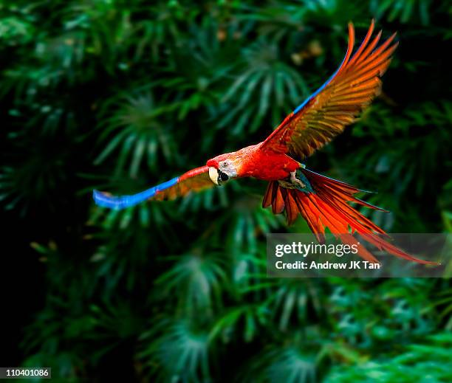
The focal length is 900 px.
> Let me know the depth of the flying macaw @ (300, 147).
2.21 m.
> camera to point (325, 136) distance pls
2.15 m.
> Using depth, how far is point (376, 57) from the flying macaw @ (300, 147)?
0.35 m.
> Give the 3D distance separating point (306, 130) and point (325, 136).
0.08 m.
> What's the distance from my viewpoint to point (331, 128)?
2.13 m.
